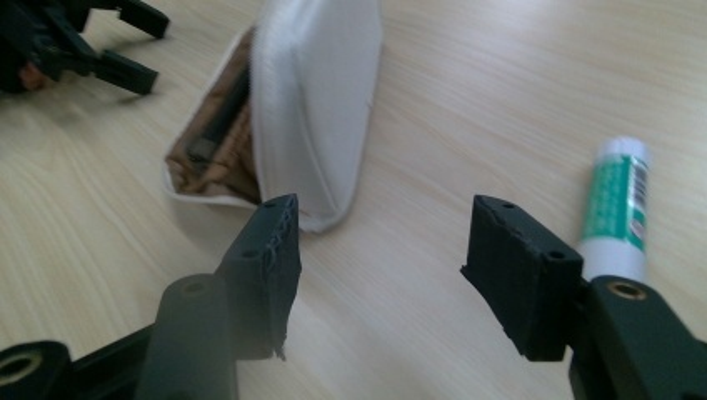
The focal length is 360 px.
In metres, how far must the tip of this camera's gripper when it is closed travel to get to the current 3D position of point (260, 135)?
0.063

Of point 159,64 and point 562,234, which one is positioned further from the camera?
point 159,64

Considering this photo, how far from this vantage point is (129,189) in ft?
0.779

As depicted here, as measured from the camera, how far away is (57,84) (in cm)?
32.2

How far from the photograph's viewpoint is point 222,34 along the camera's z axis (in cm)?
35.8

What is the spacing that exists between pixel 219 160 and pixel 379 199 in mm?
92

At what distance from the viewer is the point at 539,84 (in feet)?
0.886

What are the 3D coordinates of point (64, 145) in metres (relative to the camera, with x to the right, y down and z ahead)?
(-0.216, -0.040, 0.270)

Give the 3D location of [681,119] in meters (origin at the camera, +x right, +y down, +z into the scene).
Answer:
(0.216, -0.053, 0.236)

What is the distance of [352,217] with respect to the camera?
21.0cm

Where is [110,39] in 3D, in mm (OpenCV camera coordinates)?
(-246, -163, 365)

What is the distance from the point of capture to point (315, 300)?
0.181 m

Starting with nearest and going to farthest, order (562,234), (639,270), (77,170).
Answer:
(639,270), (562,234), (77,170)

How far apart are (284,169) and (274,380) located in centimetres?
9.4

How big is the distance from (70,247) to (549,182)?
0.938 ft

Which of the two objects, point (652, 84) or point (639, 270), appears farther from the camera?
point (652, 84)

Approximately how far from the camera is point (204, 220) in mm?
217

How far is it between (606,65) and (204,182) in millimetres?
303

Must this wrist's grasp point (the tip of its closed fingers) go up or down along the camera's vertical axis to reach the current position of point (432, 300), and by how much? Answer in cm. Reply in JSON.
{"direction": "down", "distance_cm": 4.3}

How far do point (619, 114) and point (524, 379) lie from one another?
19.5 cm

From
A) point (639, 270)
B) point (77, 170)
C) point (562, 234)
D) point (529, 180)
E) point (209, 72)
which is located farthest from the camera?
point (209, 72)

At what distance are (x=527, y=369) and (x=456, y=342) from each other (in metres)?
0.031

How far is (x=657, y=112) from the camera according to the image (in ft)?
0.795

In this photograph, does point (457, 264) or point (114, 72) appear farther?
point (114, 72)

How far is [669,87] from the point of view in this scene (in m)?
0.257

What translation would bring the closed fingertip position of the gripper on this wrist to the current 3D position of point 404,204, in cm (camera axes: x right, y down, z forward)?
(2.1, -0.4, 10.1)

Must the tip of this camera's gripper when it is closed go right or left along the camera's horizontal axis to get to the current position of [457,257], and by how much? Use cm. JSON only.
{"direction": "right", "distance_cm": 4.6}
